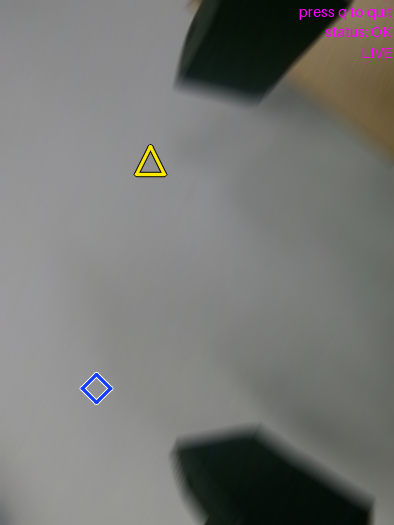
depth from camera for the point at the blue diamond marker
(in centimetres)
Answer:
14.0 cm
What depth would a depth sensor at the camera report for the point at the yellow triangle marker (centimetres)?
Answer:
13.6 cm
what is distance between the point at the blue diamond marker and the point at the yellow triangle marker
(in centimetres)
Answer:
9.2 cm
